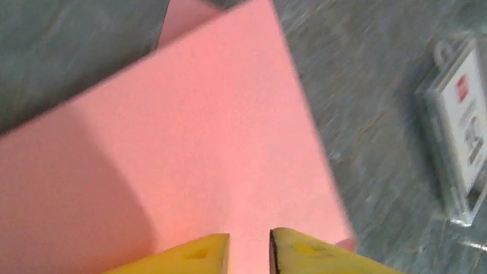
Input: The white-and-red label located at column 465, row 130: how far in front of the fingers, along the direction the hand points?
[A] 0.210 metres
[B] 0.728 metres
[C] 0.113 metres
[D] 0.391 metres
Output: C
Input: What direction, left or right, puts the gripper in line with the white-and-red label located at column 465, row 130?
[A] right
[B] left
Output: A
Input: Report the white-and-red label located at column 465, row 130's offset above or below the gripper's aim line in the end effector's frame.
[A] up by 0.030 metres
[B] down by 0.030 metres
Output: B
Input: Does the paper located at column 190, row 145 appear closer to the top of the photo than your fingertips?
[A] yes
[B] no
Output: A
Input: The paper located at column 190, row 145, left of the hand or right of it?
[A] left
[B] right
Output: A
